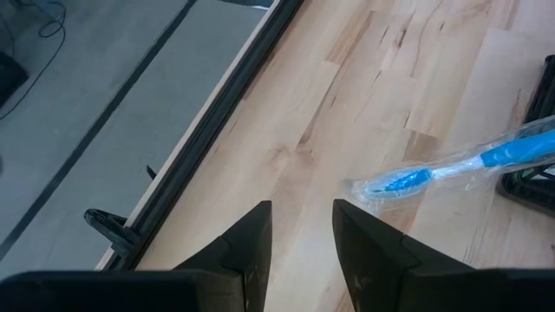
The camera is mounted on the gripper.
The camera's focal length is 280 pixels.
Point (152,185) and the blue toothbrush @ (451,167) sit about 303 mm from each other.
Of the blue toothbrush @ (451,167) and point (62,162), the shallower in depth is the blue toothbrush @ (451,167).
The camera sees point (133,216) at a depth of 303 mm.
